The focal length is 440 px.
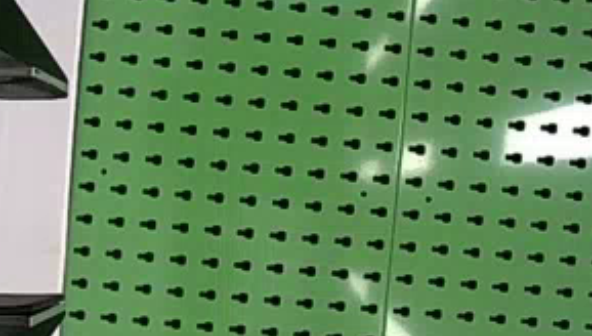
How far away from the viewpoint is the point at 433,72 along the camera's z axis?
696 mm

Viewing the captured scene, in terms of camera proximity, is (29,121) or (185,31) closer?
(29,121)

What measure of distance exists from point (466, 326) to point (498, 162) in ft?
0.835

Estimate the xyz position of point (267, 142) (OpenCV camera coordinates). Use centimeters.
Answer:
(-4.5, -3.8, 67.2)

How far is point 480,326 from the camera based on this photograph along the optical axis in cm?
68.6

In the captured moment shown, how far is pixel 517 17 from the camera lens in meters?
0.710

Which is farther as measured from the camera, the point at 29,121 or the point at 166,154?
the point at 166,154

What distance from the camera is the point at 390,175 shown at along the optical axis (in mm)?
684

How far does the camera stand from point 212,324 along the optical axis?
0.658 metres

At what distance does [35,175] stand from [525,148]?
714mm

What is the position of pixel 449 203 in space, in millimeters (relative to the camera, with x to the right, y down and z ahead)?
(230, 55, 690)

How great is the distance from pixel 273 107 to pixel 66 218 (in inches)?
13.93

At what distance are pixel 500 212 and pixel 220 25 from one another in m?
0.510

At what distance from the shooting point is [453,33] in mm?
701

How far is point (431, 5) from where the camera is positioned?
0.701 meters

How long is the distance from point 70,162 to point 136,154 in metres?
0.097

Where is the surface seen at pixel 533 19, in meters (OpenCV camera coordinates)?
(0.355, -0.222, 0.711)

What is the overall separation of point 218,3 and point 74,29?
21.5 cm

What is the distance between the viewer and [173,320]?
25.81 inches

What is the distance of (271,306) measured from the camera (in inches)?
26.00
